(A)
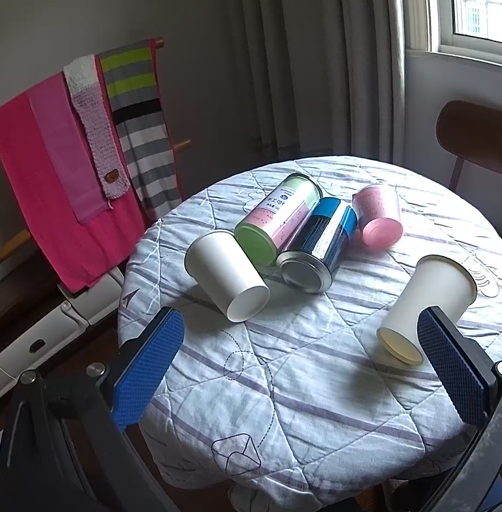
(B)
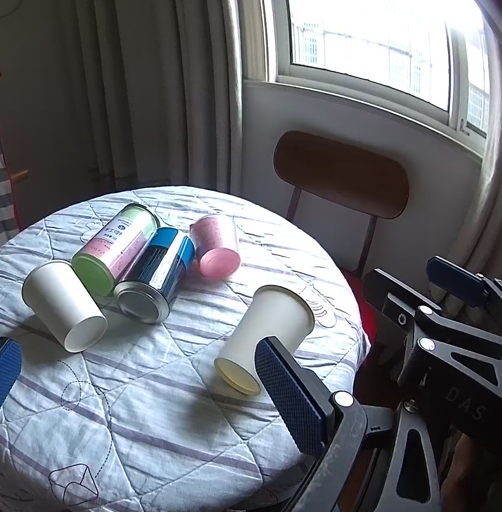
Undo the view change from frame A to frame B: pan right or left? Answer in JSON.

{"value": "left"}

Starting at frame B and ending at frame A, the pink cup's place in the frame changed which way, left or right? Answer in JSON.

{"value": "right"}

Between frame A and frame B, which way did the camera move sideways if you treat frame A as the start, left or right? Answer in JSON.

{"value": "right"}

